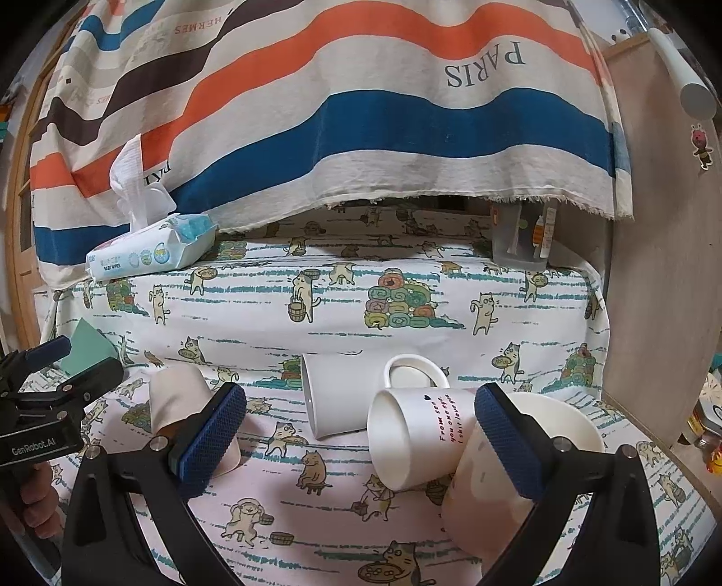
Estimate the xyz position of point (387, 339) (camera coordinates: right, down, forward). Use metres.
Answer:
(0.028, 0.037, 0.286)

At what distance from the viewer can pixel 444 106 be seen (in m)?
0.25

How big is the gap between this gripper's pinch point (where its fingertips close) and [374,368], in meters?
0.11

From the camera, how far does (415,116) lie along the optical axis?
0.742 ft

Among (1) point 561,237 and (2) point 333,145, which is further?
(1) point 561,237

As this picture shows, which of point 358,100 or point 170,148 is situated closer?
point 358,100

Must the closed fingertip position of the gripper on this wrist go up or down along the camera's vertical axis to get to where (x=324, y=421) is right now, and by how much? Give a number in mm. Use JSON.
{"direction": "down", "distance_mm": 59}

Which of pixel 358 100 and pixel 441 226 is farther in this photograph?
pixel 441 226

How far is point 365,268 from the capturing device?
11.20 inches

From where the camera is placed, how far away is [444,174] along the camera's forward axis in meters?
0.28

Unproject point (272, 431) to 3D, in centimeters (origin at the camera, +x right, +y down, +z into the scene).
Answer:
(-8.7, 12.6, 24.3)

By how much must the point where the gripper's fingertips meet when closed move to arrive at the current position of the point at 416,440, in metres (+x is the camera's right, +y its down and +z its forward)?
(0.033, 0.048, 0.024)

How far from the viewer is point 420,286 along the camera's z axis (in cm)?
28.2

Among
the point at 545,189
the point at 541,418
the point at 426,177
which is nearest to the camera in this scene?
the point at 541,418

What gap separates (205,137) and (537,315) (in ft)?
1.62

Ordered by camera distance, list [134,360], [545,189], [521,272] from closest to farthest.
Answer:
[545,189] → [521,272] → [134,360]

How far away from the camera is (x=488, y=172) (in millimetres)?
258

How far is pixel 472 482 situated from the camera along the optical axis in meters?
0.12

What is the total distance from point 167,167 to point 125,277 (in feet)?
0.58

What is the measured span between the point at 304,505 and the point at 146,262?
1.065 ft

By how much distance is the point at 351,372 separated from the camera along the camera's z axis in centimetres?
22.8

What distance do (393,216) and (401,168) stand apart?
18.8 centimetres

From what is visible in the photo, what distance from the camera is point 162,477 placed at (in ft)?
0.16

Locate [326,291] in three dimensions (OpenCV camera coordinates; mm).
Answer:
(-35, -13, 282)

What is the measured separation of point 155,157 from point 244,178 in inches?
8.08

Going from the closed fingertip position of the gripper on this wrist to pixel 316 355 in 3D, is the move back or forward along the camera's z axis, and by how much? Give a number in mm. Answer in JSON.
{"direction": "forward", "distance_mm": 110}

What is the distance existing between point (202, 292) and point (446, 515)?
0.32 meters
